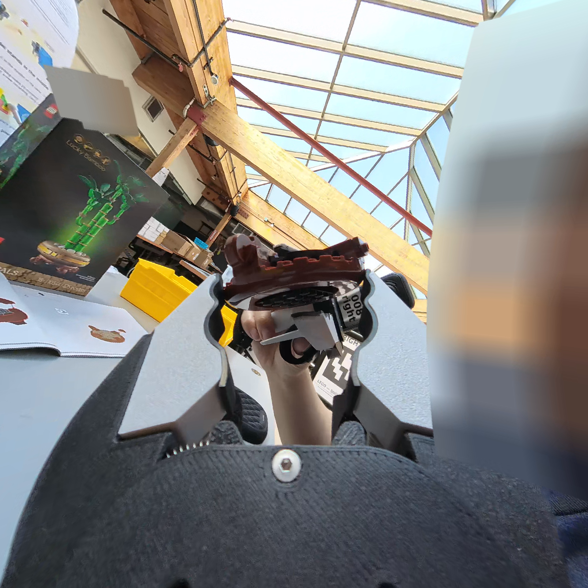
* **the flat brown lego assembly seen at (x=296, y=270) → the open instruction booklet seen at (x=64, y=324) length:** 420 millimetres
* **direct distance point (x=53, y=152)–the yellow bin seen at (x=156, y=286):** 327 millimetres
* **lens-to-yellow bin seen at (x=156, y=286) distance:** 610 millimetres
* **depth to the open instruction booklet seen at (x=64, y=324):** 356 millimetres
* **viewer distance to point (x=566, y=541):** 181 millimetres
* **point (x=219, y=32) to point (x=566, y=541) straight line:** 5394 millimetres
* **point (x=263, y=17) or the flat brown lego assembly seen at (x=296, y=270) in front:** the flat brown lego assembly seen at (x=296, y=270)
